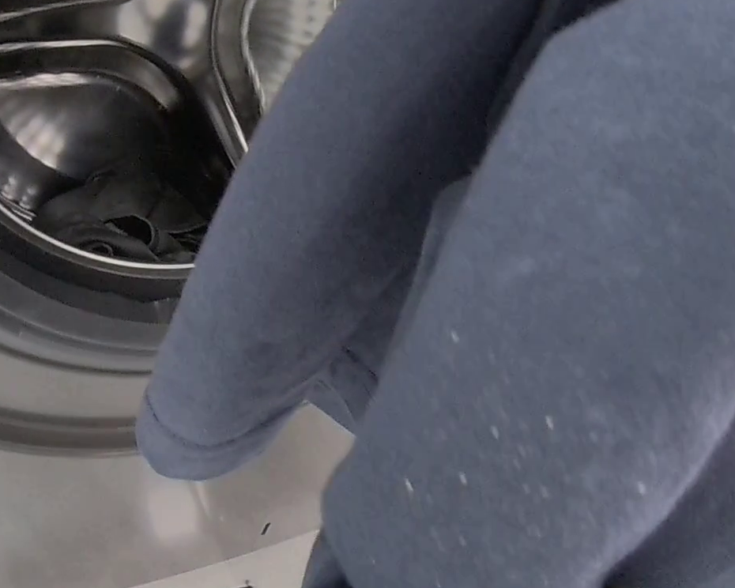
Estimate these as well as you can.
Pixel (156,132) and pixel (149,344): which of them is farther from the lens?
Answer: Pixel (156,132) is deeper.
Quick one: depth of pixel (105,232)? Answer in inches. Roughly is fine.
Answer: Looks like 10 inches.
what is distance of pixel (273,459) to the camera
Answer in inches. Roughly is fine.
Answer: About 12 inches.
